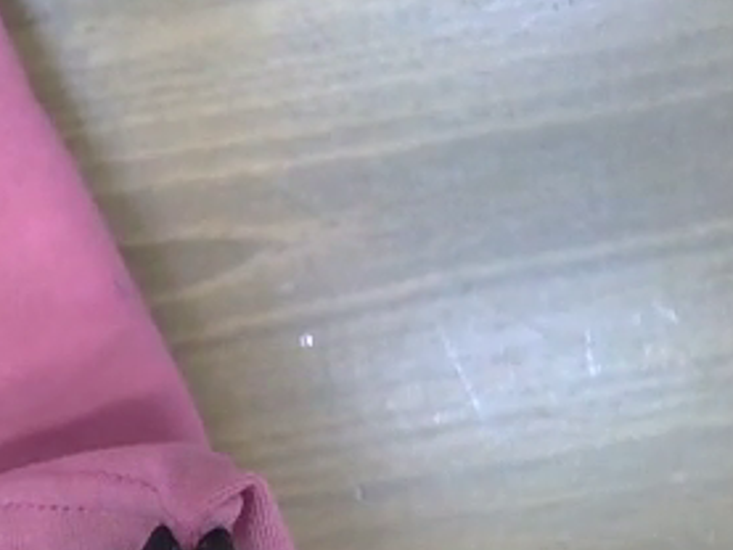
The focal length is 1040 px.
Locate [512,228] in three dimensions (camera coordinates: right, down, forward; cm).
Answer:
(2.6, -0.8, 19.9)

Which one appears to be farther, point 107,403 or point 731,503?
point 731,503

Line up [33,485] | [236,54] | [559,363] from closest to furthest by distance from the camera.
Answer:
[33,485] → [236,54] → [559,363]

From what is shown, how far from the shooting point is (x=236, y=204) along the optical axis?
0.189 m

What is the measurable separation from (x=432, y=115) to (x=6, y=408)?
0.091m

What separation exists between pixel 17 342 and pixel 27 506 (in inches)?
1.16

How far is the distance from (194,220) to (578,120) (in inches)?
2.79

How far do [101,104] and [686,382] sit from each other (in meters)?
0.124

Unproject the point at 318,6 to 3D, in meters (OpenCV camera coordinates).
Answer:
(-0.009, -0.045, 0.184)

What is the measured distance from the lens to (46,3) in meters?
0.176

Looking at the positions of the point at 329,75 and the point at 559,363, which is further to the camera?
the point at 559,363

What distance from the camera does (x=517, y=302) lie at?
0.667 ft

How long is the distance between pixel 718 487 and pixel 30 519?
0.141m

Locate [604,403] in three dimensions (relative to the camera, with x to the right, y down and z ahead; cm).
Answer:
(4.7, 2.6, 21.2)

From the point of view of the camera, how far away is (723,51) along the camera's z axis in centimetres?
19.8

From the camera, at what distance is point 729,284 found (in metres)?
0.210

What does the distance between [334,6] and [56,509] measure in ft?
0.316

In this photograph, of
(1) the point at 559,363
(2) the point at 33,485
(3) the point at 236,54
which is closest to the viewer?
(2) the point at 33,485

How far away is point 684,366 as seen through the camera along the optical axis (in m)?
0.212

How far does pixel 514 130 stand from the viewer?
0.640ft

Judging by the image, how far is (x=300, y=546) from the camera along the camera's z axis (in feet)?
0.682

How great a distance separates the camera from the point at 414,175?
0.194 metres
